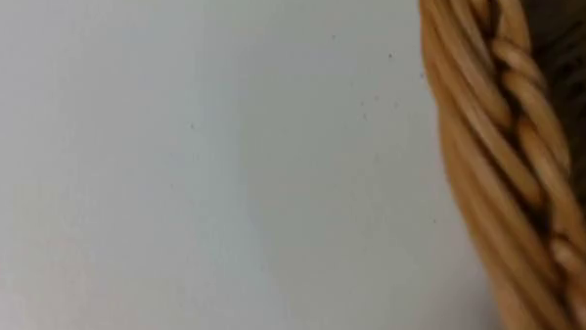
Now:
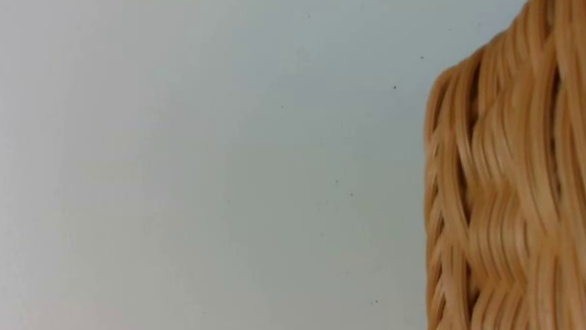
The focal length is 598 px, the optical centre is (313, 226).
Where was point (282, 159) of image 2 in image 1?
[273, 33]
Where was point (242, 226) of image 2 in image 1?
[219, 171]
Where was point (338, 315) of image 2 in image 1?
[422, 305]
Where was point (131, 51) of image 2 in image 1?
out of view
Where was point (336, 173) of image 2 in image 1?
[378, 43]
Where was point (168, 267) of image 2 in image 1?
[96, 268]
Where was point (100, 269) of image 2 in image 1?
out of view
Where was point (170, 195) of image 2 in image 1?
[77, 135]
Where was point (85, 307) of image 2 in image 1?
out of view
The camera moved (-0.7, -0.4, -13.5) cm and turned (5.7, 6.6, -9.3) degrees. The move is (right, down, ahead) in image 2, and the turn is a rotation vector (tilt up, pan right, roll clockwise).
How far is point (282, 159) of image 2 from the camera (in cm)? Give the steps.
Same point in image 1: (273, 33)
Lens distortion: small
Without the rotation = (273, 33) rotated by (-5.7, -6.6, 9.3) degrees = (232, 86)
Shift in y = 86 − 159 = -73 px
Pixels from centre = 86 − 226 = -140 px
Depth = (focal length × move down − pixels from centre × move ahead) ÷ shift = (598 × (-0.4) − (-140) × (-13.5)) ÷ (-73) = (-239.2 − 1890) ÷ (-73) = -2129.2 ÷ (-73) = 29.2 cm
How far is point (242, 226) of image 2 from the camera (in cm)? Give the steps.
Same point in image 1: (219, 171)
Lens distortion: small
Without the rotation = (219, 171) rotated by (-5.7, -6.6, 9.3) degrees = (153, 209)
Shift in x = 153 − 242 = -89 px
Pixels from centre = 153 − 313 = -160 px
Depth = (focal length × move right − pixels from centre × move ahead) ÷ shift = (598 × (-0.7) − (-160) × (-13.5)) ÷ (-89) = (-418.6 − 2160) ÷ (-89) = -2578.6 ÷ (-89) = 29.0 cm
